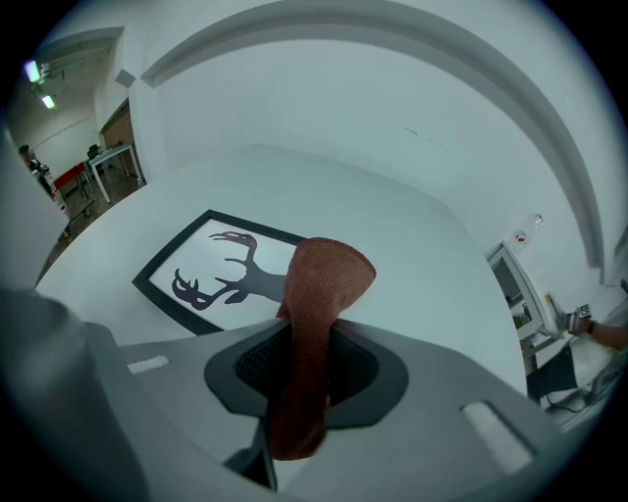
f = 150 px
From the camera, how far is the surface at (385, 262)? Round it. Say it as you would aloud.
Twenty centimetres

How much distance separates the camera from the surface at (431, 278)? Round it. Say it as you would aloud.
Twenty centimetres

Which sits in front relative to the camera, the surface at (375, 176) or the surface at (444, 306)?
The surface at (444, 306)

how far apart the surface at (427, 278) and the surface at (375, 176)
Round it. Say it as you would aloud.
Forty-nine centimetres

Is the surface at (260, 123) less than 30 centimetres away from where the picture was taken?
No

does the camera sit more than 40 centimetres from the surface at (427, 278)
No

